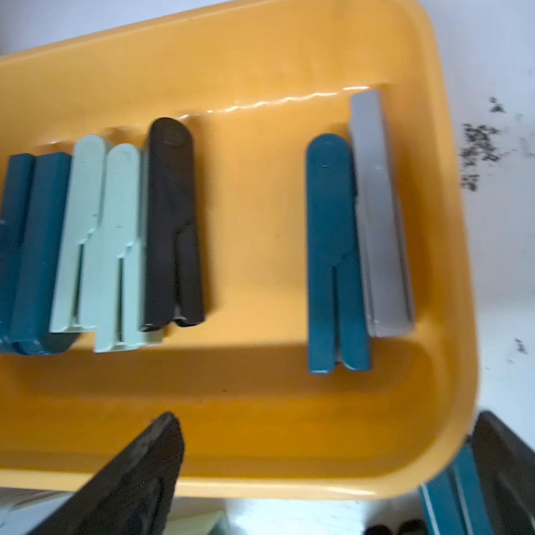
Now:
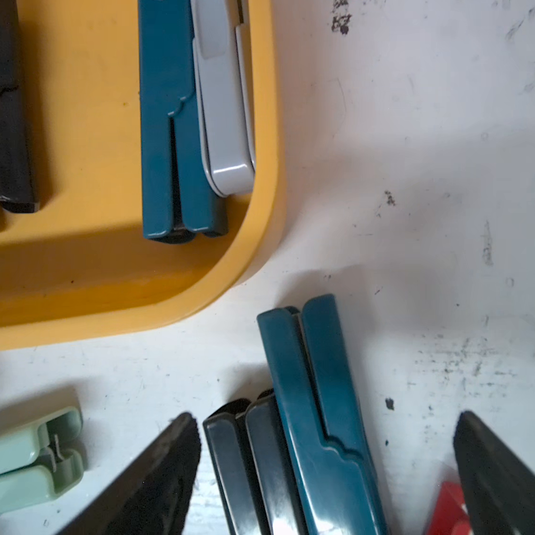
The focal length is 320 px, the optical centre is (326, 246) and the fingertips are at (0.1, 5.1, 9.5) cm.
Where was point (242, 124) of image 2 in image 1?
[403, 283]
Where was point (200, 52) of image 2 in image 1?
[365, 217]
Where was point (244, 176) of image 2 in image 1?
[404, 329]
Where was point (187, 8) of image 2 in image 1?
[350, 176]
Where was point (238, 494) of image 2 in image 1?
out of view
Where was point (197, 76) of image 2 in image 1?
[361, 236]
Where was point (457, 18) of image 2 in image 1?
out of view
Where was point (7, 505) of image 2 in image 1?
out of view
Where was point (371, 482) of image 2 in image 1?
out of view
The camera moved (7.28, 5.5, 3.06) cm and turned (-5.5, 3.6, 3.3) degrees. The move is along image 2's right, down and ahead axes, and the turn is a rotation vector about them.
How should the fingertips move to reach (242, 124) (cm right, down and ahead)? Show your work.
In image 1: (403, 283)
Lens distortion: small
Without the rotation = (403, 283) rotated by (5.5, -3.6, -3.3) degrees = (383, 248)
Disparity in x = 383 - 242 = 141 px
Pixels from centre = 383 - 326 = 57 px
Depth = (focal length * move right - pixels from centre * move ahead) / disparity = (320 * 7.28 - 57 * 3.06) / 141 = (2329.6 - 174.42) / 141 = 2155.18 / 141 = 15.3 cm
Right of the camera ~ -4.0 cm
Down from the camera ~ -5.5 cm
From the fingertips = (right, down, depth) - fingertips = (-4.0, -5.5, 15.3) - (0.1, 5.1, 9.5) = (-4.1, -10.6, 5.8) cm
Between the fingers? no
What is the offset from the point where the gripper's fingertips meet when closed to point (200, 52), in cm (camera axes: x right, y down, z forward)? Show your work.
In image 1: (365, 217)
Lens distortion: small
Without the rotation = (365, 217) rotated by (5.5, -3.6, -3.3) degrees = (342, 184)
Disparity in x = 342 - 200 = 142 px
Pixels from centre = 342 - 326 = 16 px
Depth = (focal length * move right - pixels from centre * move ahead) / disparity = (320 * 7.28 - 16 * 3.06) / 142 = (2329.6 - 48.96) / 142 = 2280.64 / 142 = 16.1 cm
Right of the camera ~ -6.4 cm
Down from the camera ~ -9.1 cm
From the fingertips = (right, down, depth) - fingertips = (-6.4, -9.1, 16.1) - (0.1, 5.1, 9.5) = (-6.5, -14.2, 6.6) cm
Between the fingers? no
